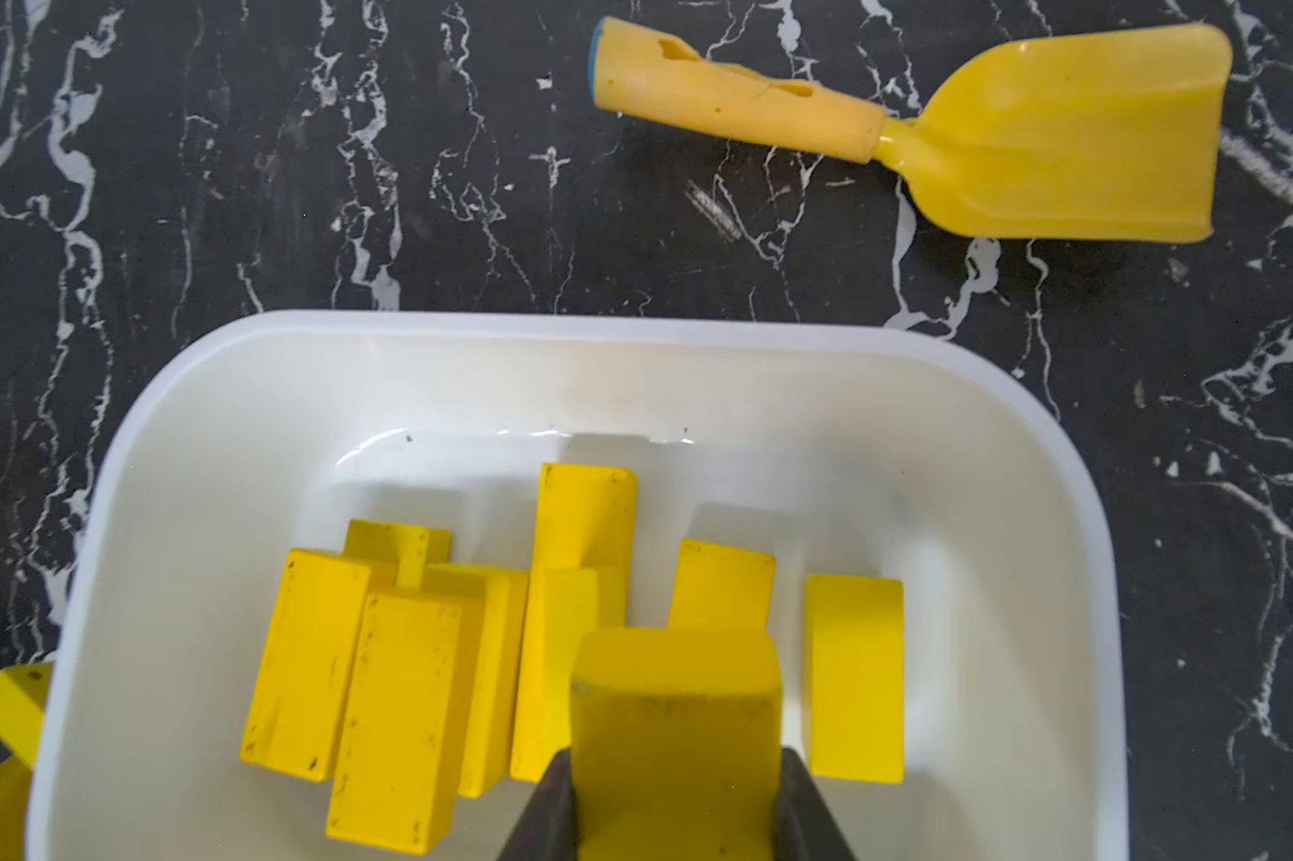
After spinning the image a half circle, would the yellow toy shovel lie left or right of centre?
A) left B) right
A) left
If the frame were rotated by one half-turn, where would the yellow toy shovel sit relative to the yellow blocks, left or right?
A) left B) right
A) left
Is a right pan the correct fix for the yellow blocks being off-centre?
A) no B) yes
A) no
If you read the image row by row starting at the bottom edge, which of the yellow toy shovel or the yellow blocks comes up first?
A) the yellow toy shovel B) the yellow blocks
B) the yellow blocks
